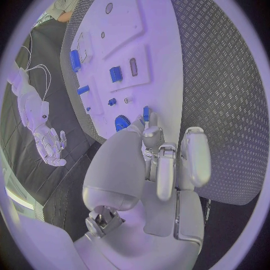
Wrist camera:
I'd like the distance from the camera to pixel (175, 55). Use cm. Pixel (175, 55) sits 7.3 cm from the camera.
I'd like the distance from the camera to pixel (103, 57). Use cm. Pixel (103, 57) sits 12.5 cm from the camera.
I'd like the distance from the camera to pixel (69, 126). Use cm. Pixel (69, 126) sits 80.6 cm from the camera.
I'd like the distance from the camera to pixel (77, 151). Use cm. Pixel (77, 151) sits 96.0 cm from the camera.
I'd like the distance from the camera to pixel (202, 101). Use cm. Pixel (202, 101) sits 8.6 cm from the camera.
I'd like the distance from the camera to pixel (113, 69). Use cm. Pixel (113, 69) sits 11.2 cm from the camera.
